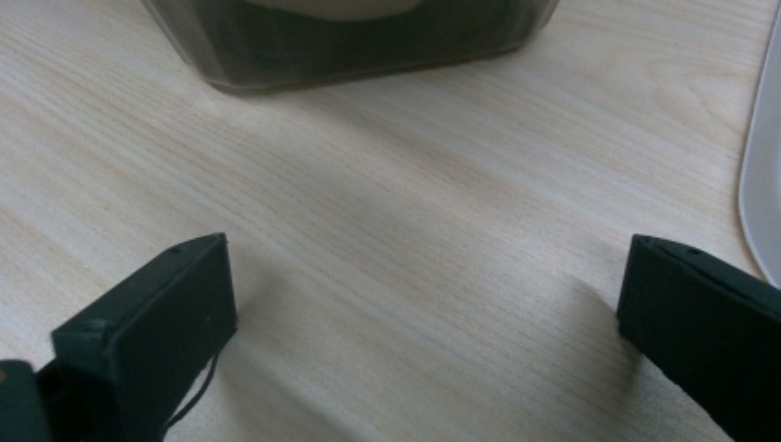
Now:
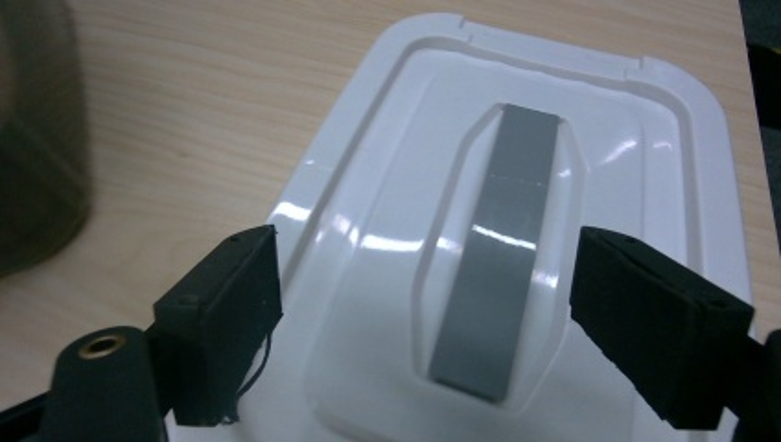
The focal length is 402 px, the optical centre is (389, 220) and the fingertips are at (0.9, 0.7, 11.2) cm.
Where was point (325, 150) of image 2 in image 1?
out of view
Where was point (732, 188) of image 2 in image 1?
out of view
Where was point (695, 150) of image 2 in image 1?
out of view
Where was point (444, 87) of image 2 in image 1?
out of view
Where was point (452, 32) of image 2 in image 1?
out of view
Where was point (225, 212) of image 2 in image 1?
[695, 40]
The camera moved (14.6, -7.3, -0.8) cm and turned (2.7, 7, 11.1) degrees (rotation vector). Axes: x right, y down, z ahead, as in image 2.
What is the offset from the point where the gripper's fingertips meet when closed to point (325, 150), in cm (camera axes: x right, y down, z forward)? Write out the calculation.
Same point in image 1: out of view, so can't triangulate
Depth by eye ≈ 17.6 cm
Right of the camera = (x - centre x) × depth / focal length = (325 - 389) × 17.6 / 402 = -2.8 cm
Down from the camera = (y - centre y) × depth / focal length = (150 - 220) × 17.6 / 402 = -3.1 cm
From the fingertips = (right, down, depth) - fingertips = (-2.8, -3.1, 17.6) - (0.9, 0.7, 11.2) = (-3.7, -3.8, 6.4) cm
Between the fingers? no
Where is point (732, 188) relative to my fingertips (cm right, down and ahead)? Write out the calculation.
Same point in image 1: out of view, so can't triangulate
Depth by eye ≈ 16.5 cm
Right of the camera = (x - centre x) × depth / focal length = (732 - 389) × 16.5 / 402 = 14.1 cm
Down from the camera = (y - centre y) × depth / focal length = (188 - 220) × 16.5 / 402 = -1.3 cm
From the fingertips = (right, down, depth) - fingertips = (14.1, -1.3, 16.5) - (0.9, 0.7, 11.2) = (13.2, -2.0, 5.3) cm
Between the fingers? no
